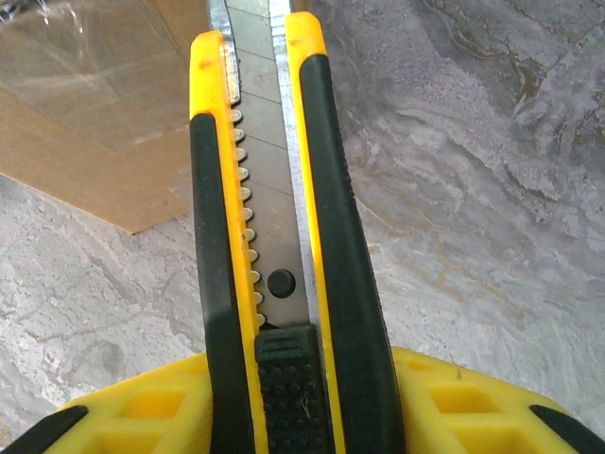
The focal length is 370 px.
What's the distance to the knife seen at 284,236 from the camera position, in m? Roughly is fine.
~0.08 m
Say which is nearer to the lens: the spot at pixel 236,237 or the spot at pixel 36,119.
the spot at pixel 236,237
how about the spot at pixel 399,115, is it farther than 0.1 m from the camera
Reply YES or NO.
YES
What depth would a depth sensor at the camera report for the spot at pixel 543,387, in m? Roughly is fine.
~0.22 m
does the spot at pixel 203,175 sit further than 0.11 m away from the lens
Reply YES or NO.
NO
How far away does the spot at pixel 342,416 sit from the point where this was shot, in m? Roughly is fine.
~0.07 m
What's the distance between the knife seen at 284,236 and the spot at pixel 543,387, in m? Roughly is fine.
~0.22 m
How far back from the lens is the spot at pixel 77,176, in m? Roughly is fine.
~0.16 m
